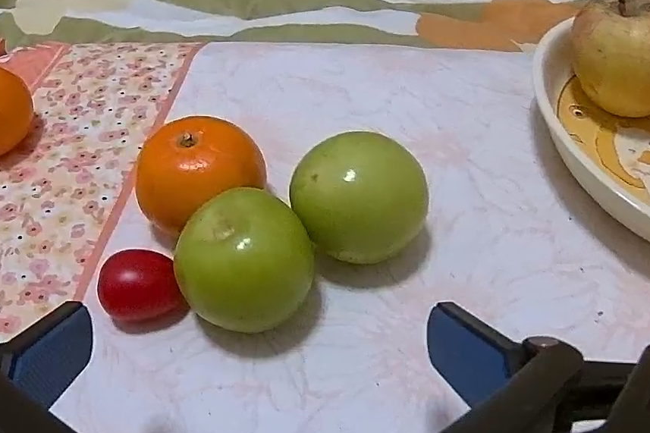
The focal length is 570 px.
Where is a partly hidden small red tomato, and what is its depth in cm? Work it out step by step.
Location: (135, 288)
Opposite edges: (126, 250), (148, 321)
Apparent size = √((148 - 126)² + (321 - 250)²) = 74 px
Actual size ≈ 3.1 cm
Depth = focal length · actual size / apparent size = 570 · 3.1 / 74 = 23.9 cm
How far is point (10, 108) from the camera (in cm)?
31.2
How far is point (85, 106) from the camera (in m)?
0.35
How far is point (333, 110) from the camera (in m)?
0.32
